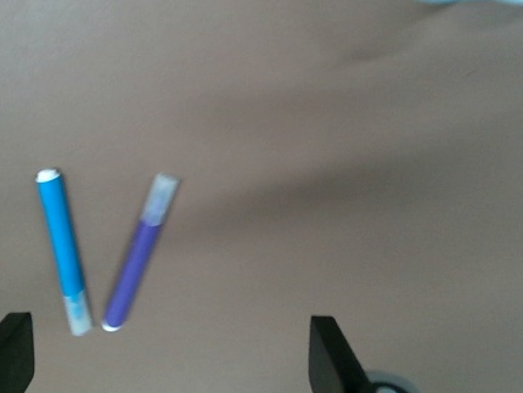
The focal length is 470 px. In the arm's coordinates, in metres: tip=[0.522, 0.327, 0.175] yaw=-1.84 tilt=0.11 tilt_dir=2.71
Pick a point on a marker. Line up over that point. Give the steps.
Marker: at (164, 184)
Spot straight below the gripper: (194, 179)
Offset right in the picture ≈ -0.021 m
Offset up in the picture ≈ -0.002 m
Picture right, in the arm's axes = (cos(yaw), sin(yaw)) = (cos(-1.84), sin(-1.84)) = (-0.266, -0.964)
Picture up, in the arm's axes = (-sin(yaw), cos(yaw)) = (0.964, -0.266)
Move = offset right · picture right + offset up · picture up = -0.021 · (-0.266, -0.964) + (-0.002) · (0.964, -0.266) = (0.004, 0.021) m
Target = tip + move = (0.522, 0.327) + (0.004, 0.021) = (0.526, 0.348) m
Length of the move = √(0.004² + 0.021²) = 0.021 m
Lined up before the move (within 0.02 m)? 0.021 ≥ 0.02, so no
